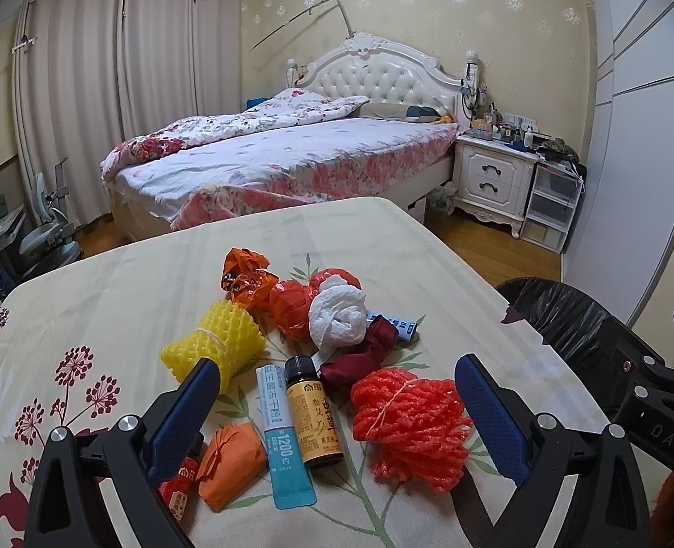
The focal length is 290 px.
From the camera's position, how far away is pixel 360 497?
129mm

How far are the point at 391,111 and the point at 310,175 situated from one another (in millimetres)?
1373

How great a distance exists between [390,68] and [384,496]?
2550mm

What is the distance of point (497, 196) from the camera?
1.607 metres

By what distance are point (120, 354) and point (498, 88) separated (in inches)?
94.07

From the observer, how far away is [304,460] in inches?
5.33

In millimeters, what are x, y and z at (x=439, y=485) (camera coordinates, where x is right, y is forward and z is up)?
(51, 111, -105)

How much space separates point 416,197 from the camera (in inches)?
56.98

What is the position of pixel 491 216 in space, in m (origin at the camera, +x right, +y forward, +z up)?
(1.011, 1.691, 0.377)

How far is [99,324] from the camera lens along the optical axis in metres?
0.238

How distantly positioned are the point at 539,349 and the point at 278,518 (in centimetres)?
23.7

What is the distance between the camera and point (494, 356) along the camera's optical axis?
204mm

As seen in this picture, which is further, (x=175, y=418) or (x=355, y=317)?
(x=355, y=317)

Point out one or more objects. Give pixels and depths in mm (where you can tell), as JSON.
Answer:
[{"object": "orange wrapper", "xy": [233, 460], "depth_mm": 135}, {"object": "white tissue ball", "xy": [337, 317], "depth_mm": 191}, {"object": "yellow foam net", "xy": [214, 346]}, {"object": "red foam net", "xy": [409, 427]}, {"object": "table", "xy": [95, 303], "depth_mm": 267}, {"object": "teal tube", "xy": [285, 446], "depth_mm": 148}]

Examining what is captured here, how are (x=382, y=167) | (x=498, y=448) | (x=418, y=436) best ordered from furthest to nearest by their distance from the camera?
(x=382, y=167) → (x=418, y=436) → (x=498, y=448)

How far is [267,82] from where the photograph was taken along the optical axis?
2.791 m

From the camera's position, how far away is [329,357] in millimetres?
193

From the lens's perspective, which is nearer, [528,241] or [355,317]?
[355,317]
